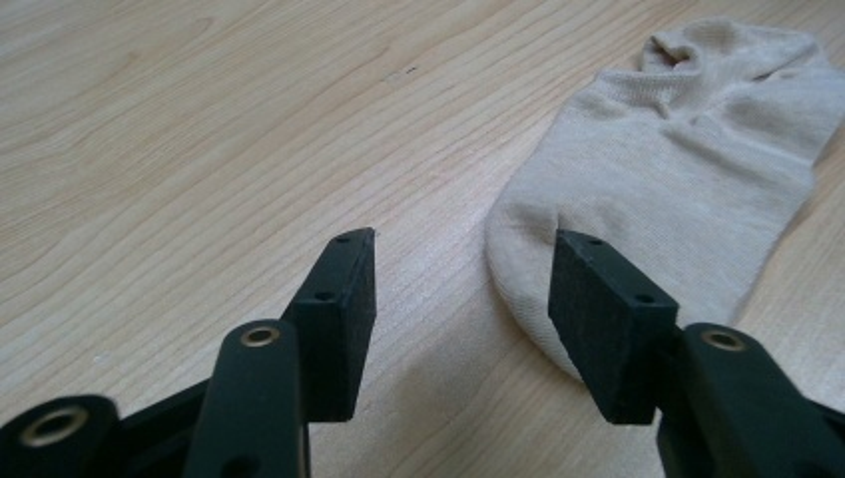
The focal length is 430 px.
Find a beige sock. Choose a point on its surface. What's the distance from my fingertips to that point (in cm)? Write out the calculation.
Where the fingertips would meet: at (459, 268), depth ≈ 11.4 cm
Beige sock: at (666, 170), depth ≈ 15.8 cm
Ahead = object depth − fingertip depth = 15.8 − 11.4 = 4.4 cm
Right of the fingertips ≈ 8.0 cm
Down from the fingertips ≈ -3.3 cm
Straight-line distance = √(ahead² + right² + down²) = √(4.4² + 8.0² + (-3.3)²) = 9.7 cm
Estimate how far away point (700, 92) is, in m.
0.171
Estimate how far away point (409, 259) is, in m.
0.147
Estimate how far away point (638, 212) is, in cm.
14.5
